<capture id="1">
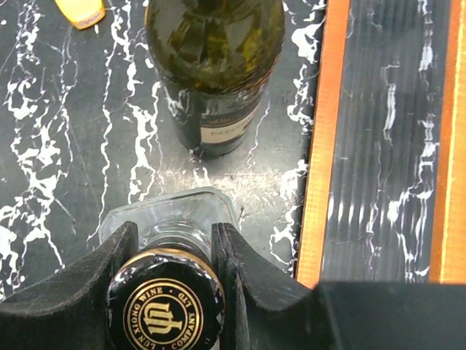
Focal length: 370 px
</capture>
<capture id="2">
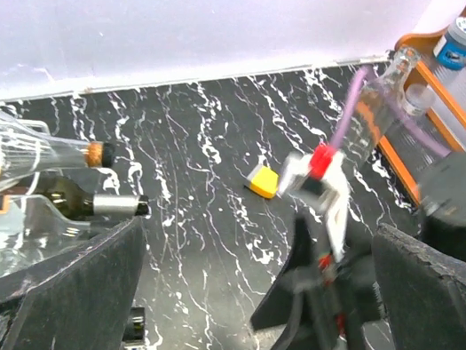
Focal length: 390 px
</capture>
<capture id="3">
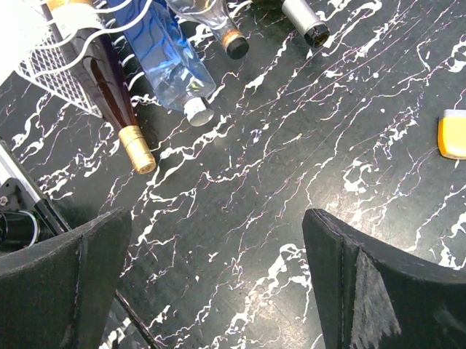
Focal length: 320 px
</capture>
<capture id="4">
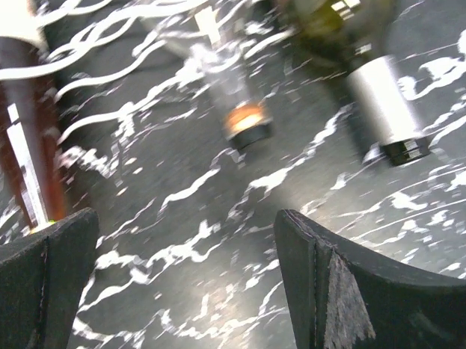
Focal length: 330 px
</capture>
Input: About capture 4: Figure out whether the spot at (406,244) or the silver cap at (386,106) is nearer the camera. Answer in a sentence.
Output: Checking the silver cap at (386,106) against the spot at (406,244), the one with less depth is the silver cap at (386,106).
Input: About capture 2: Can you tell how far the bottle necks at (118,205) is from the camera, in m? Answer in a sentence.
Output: The bottle necks at (118,205) lies at roughly 0.512 m from the camera.
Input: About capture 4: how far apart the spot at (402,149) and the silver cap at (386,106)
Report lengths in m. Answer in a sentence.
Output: Measured point to point, the spot at (402,149) and the silver cap at (386,106) are 0.028 m apart.
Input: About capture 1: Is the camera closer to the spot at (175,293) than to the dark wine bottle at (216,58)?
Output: yes
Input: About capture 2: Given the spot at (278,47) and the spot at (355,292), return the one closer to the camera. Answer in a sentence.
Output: Measured from the camera, the closer of the spot at (278,47) and the spot at (355,292) is the spot at (355,292).
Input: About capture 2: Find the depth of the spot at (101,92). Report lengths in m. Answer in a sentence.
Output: Measured from the camera, the spot at (101,92) is 0.701 m away.
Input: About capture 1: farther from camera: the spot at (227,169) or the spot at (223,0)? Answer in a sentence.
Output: Of the two, the spot at (227,169) and the spot at (223,0), the farther is the spot at (227,169).
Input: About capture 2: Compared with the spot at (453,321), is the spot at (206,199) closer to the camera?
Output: no
